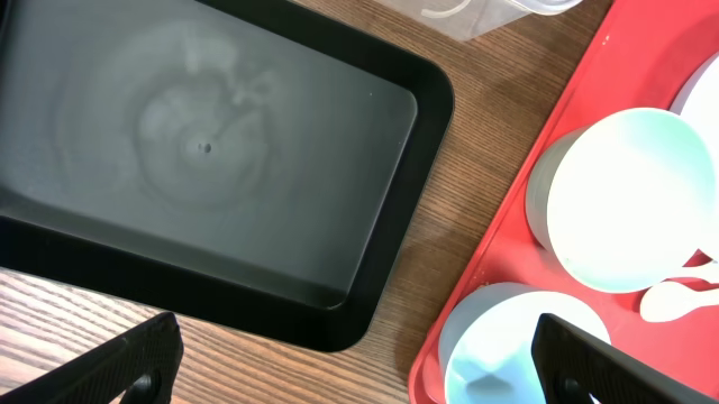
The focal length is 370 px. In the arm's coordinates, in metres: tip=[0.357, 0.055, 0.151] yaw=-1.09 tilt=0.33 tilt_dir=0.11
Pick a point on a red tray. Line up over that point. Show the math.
Red tray: pixel (655, 40)
Where the gripper would land: (329, 217)
Offset right in the image ≈ 0.236 m
Offset up in the image ≈ 0.128 m
Image right, in the arm's axes = (cos(yaw), sin(yaw)) = (cos(-1.09), sin(-1.09)) = (0.462, -0.887)
Image up, in the arm's axes = (-sin(yaw), cos(yaw)) = (0.887, 0.462)
Move = offset right × image right + offset up × image up = 0.236 × (0.462, -0.887) + 0.128 × (0.887, 0.462) = (0.223, -0.150) m
Goal = tip + move = (0.357, 0.055) + (0.223, -0.150) = (0.580, -0.095) m
Distance to move = √(0.223² + (-0.150)²) = 0.269 m
Lined up before the move (within 0.02 m)? 0.269 ≥ 0.02, so no
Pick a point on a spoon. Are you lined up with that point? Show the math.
Spoon: pixel (670, 301)
Where the gripper would land: (329, 217)
Offset right in the image ≈ 0.275 m
Offset up in the image ≈ -0.071 m
Image right, in the arm's axes = (cos(yaw), sin(yaw)) = (cos(-1.09), sin(-1.09)) = (0.462, -0.887)
Image up, in the arm's axes = (-sin(yaw), cos(yaw)) = (0.887, 0.462)
Move = offset right × image right + offset up × image up = 0.275 × (0.462, -0.887) + (-0.071) × (0.887, 0.462) = (0.064, -0.277) m
Goal = tip + move = (0.357, 0.055) + (0.064, -0.277) = (0.421, -0.222) m
Distance to move = √(0.064² + (-0.277)²) = 0.284 m
Lined up (within 0.02 m)? 0.284 ≥ 0.02, so no
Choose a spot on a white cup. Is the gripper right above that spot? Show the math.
White cup: pixel (622, 186)
Where the gripper would land: (329, 217)
Offset right in the image ≈ 0.220 m
Offset up in the image ≈ 0.022 m
Image right, in the arm's axes = (cos(yaw), sin(yaw)) = (cos(-1.09), sin(-1.09)) = (0.462, -0.887)
Image up, in the arm's axes = (-sin(yaw), cos(yaw)) = (0.887, 0.462)
Move = offset right × image right + offset up × image up = 0.220 × (0.462, -0.887) + 0.022 × (0.887, 0.462) = (0.121, -0.185) m
Goal = tip + move = (0.357, 0.055) + (0.121, -0.185) = (0.478, -0.130) m
Distance to move = √(0.121² + (-0.185)²) = 0.221 m
Lined up (within 0.02 m)? 0.221 ≥ 0.02, so no
